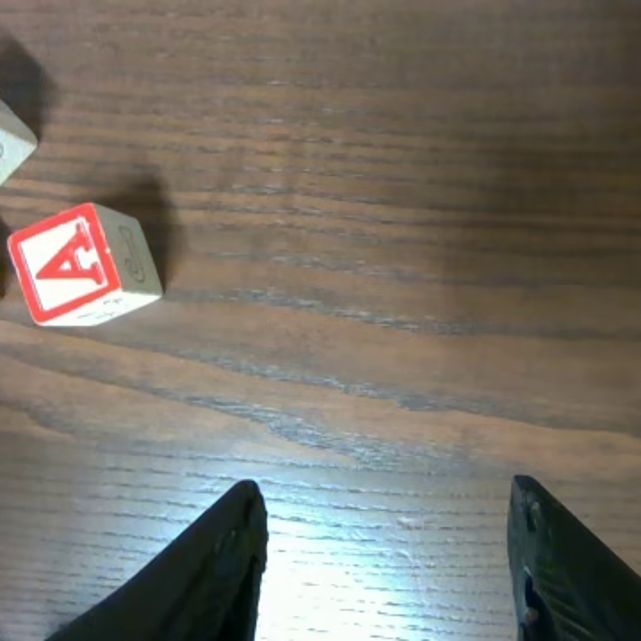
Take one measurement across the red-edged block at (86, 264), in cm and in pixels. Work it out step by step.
Physical size ≈ 3.9 cm
Endpoints: (22, 289), (145, 243)
Size in pixels = √((145 − 22)² + (289 − 243)²) = 131 px
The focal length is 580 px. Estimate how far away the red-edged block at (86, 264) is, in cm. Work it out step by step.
Depth = focal length × physical size / size in pixels = 580 × 3.9 / 131 = 17.3 cm
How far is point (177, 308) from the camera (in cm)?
20.1
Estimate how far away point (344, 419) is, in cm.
19.6
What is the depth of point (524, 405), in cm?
19.2
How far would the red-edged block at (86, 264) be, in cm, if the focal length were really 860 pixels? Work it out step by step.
Depth = focal length × physical size / size in pixels = 860 × 3.9 / 131 = 25.6 cm
